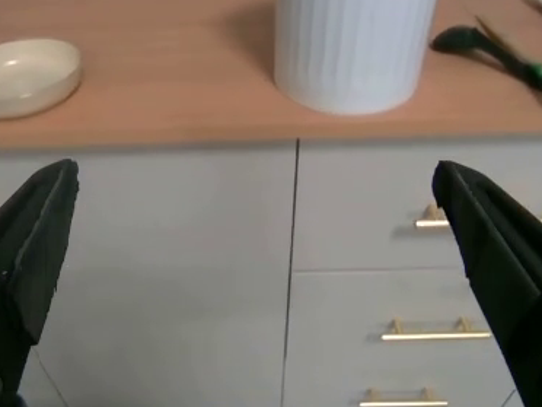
Between point <114, 190> and point <241, 200>, what's the distance, in millimetres?
It comes to 128 mm.
Would you say point <163, 365> or point <241, 200> is farther from the camera?
The more distant is point <163, 365>.
What's the distance from my viewpoint to point <290, 229>, in millimetres?
521 mm or so.
From this vantage point, how far off is point <520, 104>, in millimetres?
I'd say 442 mm.
Of point <114, 190> and point <262, 258>, which has the smaller depth?
Looks like point <114, 190>.
How far back from the lens is point <88, 19>, in millimetres?
580 mm, roughly.
